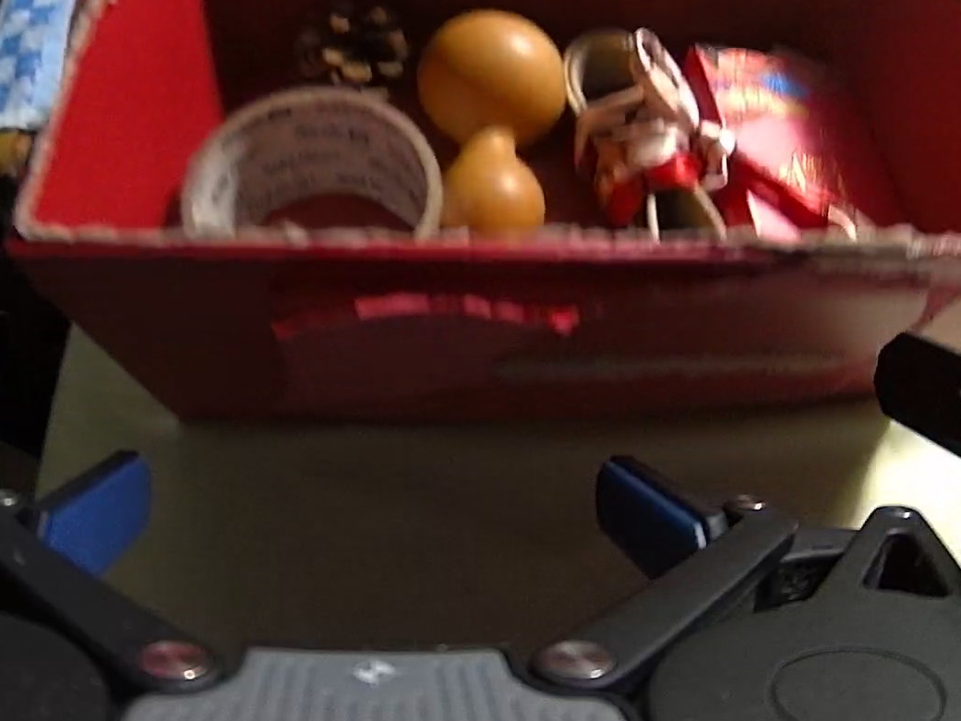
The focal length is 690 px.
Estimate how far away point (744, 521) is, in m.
0.09
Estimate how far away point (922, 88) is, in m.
0.20
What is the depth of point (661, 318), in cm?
15.2
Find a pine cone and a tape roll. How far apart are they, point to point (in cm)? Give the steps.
Pine cone: pixel (356, 47), depth ≈ 27.4 cm
Tape roll: pixel (300, 143), depth ≈ 25.1 cm
Offset across the image ≈ 5.1 cm
Depth offset = 27.4 - 25.1 = 2.3 cm
Straight-line distance = √(offset across the image² + depth offset²) = √(5.1² + 2.3²) = 5.6 cm
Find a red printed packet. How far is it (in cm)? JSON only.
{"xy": [808, 163], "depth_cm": 23.6}
